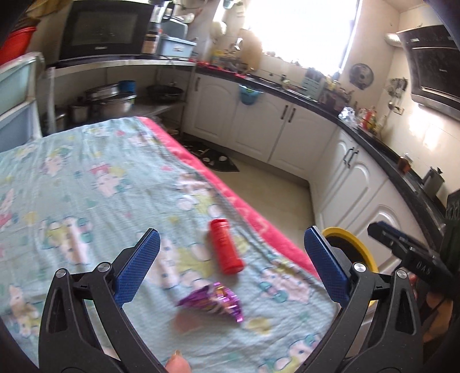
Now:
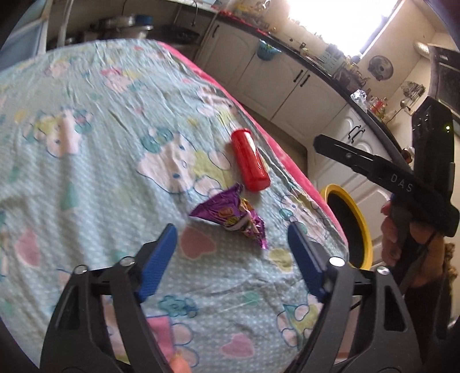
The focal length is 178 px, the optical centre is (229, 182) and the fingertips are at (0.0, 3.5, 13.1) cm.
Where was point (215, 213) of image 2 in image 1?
[195, 303]
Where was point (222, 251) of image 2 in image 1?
[206, 326]
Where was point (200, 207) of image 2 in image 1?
[185, 300]
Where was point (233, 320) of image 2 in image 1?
[218, 371]
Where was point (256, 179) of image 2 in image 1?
[231, 267]
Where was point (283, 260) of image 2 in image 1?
[261, 326]
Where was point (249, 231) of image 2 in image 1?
[224, 312]
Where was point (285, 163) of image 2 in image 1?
[266, 235]
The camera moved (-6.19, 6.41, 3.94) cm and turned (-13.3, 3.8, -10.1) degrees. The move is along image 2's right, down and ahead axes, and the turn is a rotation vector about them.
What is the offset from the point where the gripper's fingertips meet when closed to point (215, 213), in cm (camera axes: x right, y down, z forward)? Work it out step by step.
Match in image 1: (195, 303)
Lens distortion: too large to triangulate
Estimated depth ≈ 15.7 cm
Right of the camera = (x - centre x) · depth / focal length = (215 - 229) · 15.7 / 178 = -1.2 cm
Down from the camera = (y - centre y) · depth / focal length = (213 - 182) · 15.7 / 178 = 2.7 cm
Offset = (right, down, depth) - fingertips = (-1.2, 2.7, 15.7) - (0.0, 3.5, 13.1) = (-1.2, -0.8, 2.6) cm
Is that point where the fingertips would close? no
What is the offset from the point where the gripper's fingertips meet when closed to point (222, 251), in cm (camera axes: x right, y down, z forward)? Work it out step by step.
Match in image 1: (206, 326)
Lens distortion: too large to triangulate
Estimated depth ≈ 15.8 cm
Right of the camera ≈ -0.7 cm
Down from the camera ≈ 6.4 cm
Offset = (right, down, depth) - fingertips = (-0.7, 6.4, 15.8) - (0.0, 3.5, 13.1) = (-0.7, 2.9, 2.7) cm
Is that point where the fingertips would close? no
